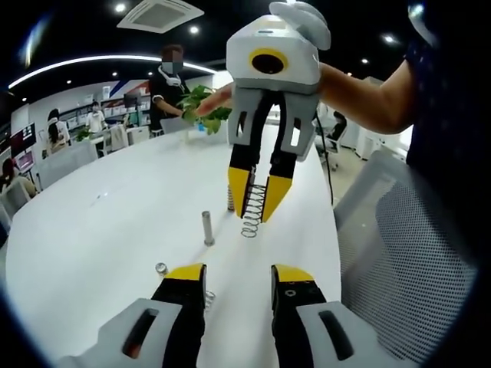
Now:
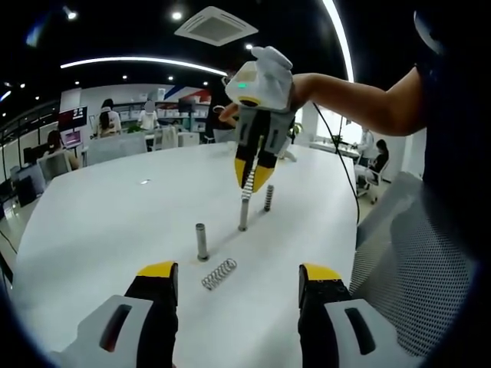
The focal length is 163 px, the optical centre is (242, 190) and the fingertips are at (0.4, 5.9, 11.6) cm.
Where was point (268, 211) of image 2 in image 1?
[233, 211]
